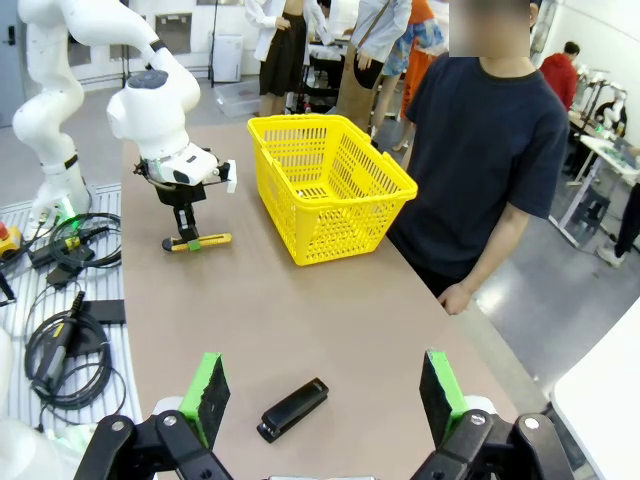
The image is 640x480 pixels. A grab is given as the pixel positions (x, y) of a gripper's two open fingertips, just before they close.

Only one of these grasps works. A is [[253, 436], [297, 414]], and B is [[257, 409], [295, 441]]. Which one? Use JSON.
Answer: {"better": "B", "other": "finger_hits_object"}

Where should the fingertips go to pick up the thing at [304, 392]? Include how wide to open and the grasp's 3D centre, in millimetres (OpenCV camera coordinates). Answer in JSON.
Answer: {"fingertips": [[266, 401], [301, 436]], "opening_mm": 75, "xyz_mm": [-53, 248, 493]}

